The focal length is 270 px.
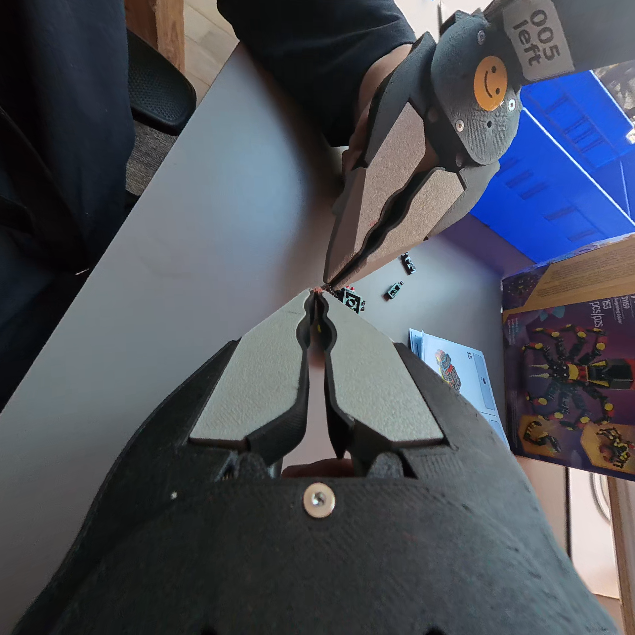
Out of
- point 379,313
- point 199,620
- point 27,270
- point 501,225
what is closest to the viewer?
point 199,620

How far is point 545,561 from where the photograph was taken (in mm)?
46

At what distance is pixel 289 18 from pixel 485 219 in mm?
287

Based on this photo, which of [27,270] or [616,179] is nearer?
[27,270]

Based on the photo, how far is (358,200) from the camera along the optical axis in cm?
14.4

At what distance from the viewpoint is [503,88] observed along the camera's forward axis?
15.4cm

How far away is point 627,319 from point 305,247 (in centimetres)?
27.2

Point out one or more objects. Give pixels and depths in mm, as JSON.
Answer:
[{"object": "blue bin", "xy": [567, 165], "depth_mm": 245}]

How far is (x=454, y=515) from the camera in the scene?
48 mm

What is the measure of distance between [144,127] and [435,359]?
1.154 m

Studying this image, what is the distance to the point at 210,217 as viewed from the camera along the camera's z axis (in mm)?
192

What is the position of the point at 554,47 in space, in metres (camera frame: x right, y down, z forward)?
(0.115, -0.131, 0.129)

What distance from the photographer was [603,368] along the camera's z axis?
8.83 inches

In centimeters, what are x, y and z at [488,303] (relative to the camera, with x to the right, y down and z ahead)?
(20.0, -1.6, 31.2)

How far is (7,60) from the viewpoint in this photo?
10.7 centimetres

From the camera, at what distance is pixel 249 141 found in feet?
0.720

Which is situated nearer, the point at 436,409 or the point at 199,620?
the point at 199,620

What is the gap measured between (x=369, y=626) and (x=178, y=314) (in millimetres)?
169
